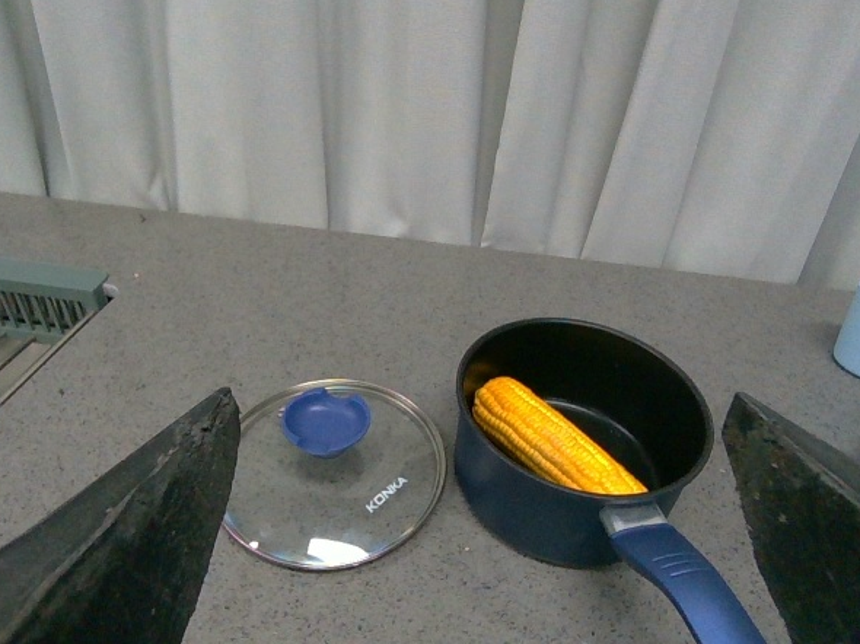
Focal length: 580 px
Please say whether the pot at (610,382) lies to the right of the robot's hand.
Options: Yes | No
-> Yes
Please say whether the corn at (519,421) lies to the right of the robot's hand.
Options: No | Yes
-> Yes
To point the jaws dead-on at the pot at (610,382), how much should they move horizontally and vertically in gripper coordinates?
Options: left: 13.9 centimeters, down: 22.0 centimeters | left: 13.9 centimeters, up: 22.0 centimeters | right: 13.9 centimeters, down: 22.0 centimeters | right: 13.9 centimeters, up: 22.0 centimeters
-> right: 13.9 centimeters, down: 22.0 centimeters
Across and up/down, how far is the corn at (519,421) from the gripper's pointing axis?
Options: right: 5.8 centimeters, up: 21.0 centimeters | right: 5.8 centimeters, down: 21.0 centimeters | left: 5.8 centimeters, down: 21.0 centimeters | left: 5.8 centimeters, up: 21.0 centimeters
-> right: 5.8 centimeters, down: 21.0 centimeters
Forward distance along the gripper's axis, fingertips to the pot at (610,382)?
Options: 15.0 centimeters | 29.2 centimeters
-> 29.2 centimeters
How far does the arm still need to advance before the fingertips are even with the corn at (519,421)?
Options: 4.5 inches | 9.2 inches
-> 9.2 inches
